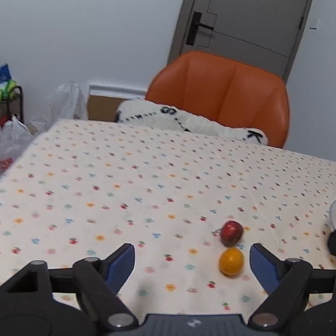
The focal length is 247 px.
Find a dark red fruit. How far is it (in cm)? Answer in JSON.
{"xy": [231, 231], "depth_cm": 24.5}
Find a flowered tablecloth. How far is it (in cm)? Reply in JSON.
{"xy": [136, 186], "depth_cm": 30.1}
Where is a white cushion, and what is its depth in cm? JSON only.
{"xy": [192, 122], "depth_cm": 74.0}
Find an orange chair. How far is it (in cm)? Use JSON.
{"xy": [222, 97], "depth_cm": 81.5}
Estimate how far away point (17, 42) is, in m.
1.141
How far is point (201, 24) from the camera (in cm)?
135.8
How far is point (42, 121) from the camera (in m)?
1.356
